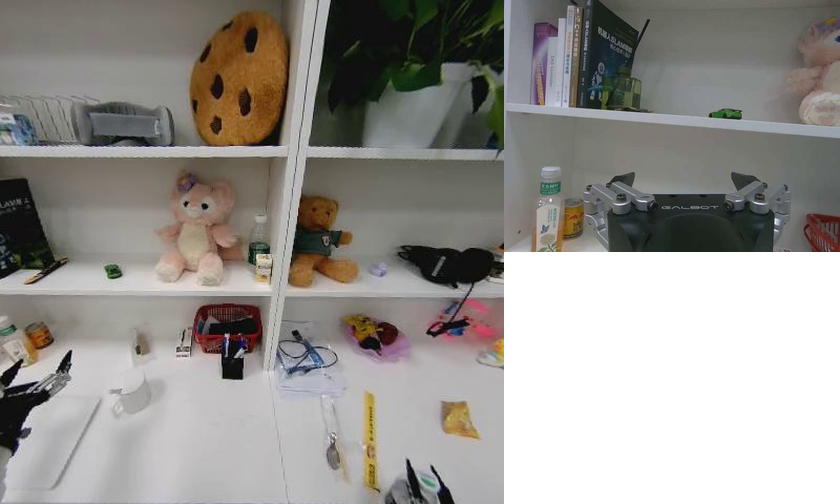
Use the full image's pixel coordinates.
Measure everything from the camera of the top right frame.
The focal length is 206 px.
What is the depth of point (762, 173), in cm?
57.7
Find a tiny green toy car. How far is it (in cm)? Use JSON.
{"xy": [725, 113], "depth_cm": 42.0}
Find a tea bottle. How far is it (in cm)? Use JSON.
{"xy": [548, 210], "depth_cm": 45.0}
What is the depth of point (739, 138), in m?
0.59
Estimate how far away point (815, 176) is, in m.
0.55
